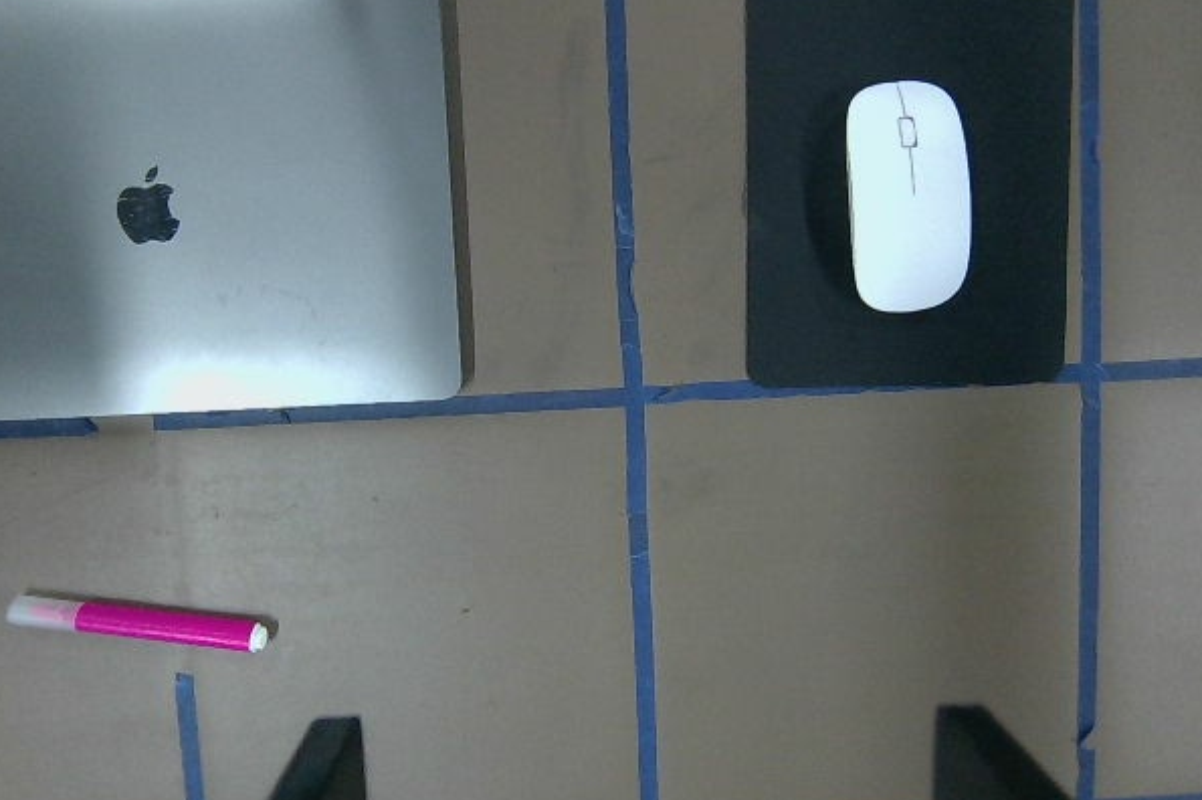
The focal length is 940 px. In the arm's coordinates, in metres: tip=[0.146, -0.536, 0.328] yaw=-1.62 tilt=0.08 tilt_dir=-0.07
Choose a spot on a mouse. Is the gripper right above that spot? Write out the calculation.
Mouse: pixel (908, 156)
Spot straight below the gripper: (599, 482)
Offset right in the image ≈ 0.151 m
Offset up in the image ≈ 0.158 m
Image right, in the arm's axes = (cos(yaw), sin(yaw)) = (cos(-1.62), sin(-1.62)) = (-0.049, -0.999)
Image up, in the arm's axes = (-sin(yaw), cos(yaw)) = (0.999, -0.049)
Move = offset right × image right + offset up × image up = 0.151 × (-0.049, -0.999) + 0.158 × (0.999, -0.049) = (0.150, -0.159) m
Goal = tip + move = (0.146, -0.536) + (0.150, -0.159) = (0.296, -0.695) m
Distance to move = √(0.150² + (-0.159)²) = 0.219 m
Lined up (within 0.02 m)? 0.219 ≥ 0.02, so no
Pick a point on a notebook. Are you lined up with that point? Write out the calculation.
Notebook: pixel (190, 196)
Spot straight below the gripper: (599, 482)
Offset right in the image ≈ -0.201 m
Offset up in the image ≈ 0.150 m
Image right, in the arm's axes = (cos(yaw), sin(yaw)) = (cos(-1.62), sin(-1.62)) = (-0.049, -0.999)
Image up, in the arm's axes = (-sin(yaw), cos(yaw)) = (0.999, -0.049)
Move = offset right × image right + offset up × image up = -0.201 × (-0.049, -0.999) + 0.150 × (0.999, -0.049) = (0.160, 0.193) m
Goal = tip + move = (0.146, -0.536) + (0.160, 0.193) = (0.306, -0.343) m
Distance to move = √(0.160² + 0.193²) = 0.251 m
Lined up (within 0.02 m)? 0.251 ≥ 0.02, so no
